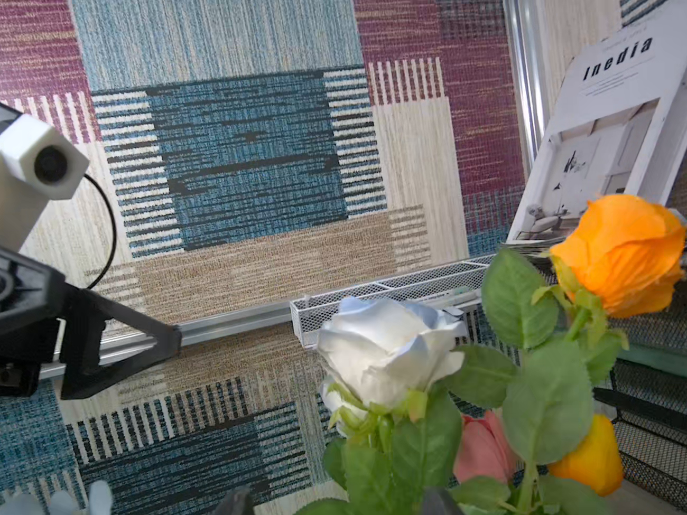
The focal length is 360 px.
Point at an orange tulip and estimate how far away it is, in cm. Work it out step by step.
Pixel: (587, 461)
Endpoints: (578, 445), (621, 483)
Apparent size = sqrt((621 - 578)^2 + (483 - 445)^2) = 57 px
True size ≈ 3.0 cm
Distance from the camera = focal length * true size / apparent size = 360 * 3.0 / 57 = 18.9 cm
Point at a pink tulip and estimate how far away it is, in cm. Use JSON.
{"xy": [484, 451], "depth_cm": 20.7}
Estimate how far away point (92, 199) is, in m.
0.491
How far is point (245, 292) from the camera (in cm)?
55.2
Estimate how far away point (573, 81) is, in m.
0.501
